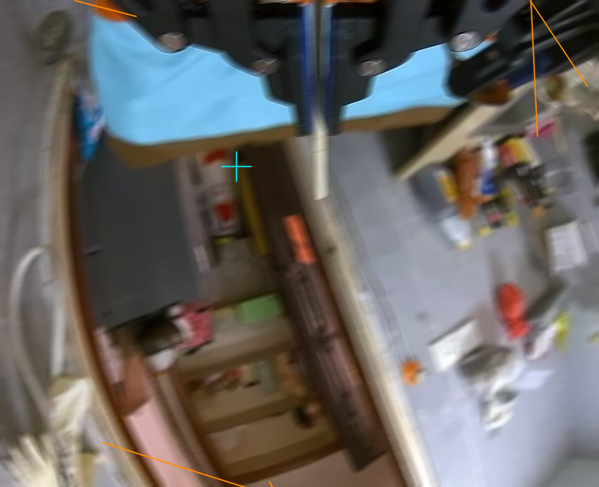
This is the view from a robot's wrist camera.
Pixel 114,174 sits 100.6 centimeters from the camera.
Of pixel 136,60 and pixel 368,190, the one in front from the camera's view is pixel 136,60.
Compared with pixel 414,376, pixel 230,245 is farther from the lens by 121.3 centimeters.
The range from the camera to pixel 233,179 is 171.8 centimeters.
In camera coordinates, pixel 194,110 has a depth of 26.9 centimeters.
